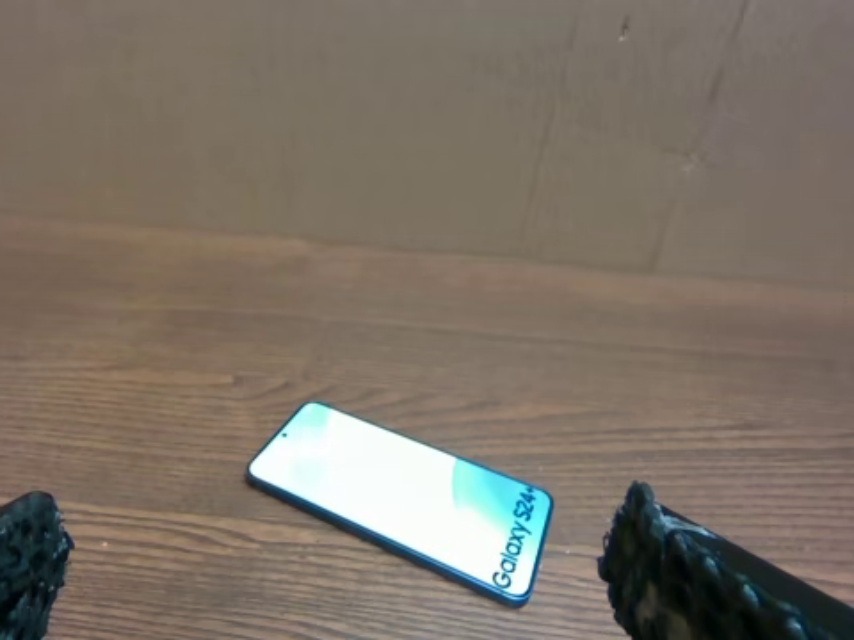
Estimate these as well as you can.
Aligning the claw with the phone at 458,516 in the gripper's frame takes 5.8cm right and 15.2cm down.
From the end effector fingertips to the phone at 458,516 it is 22.4cm.
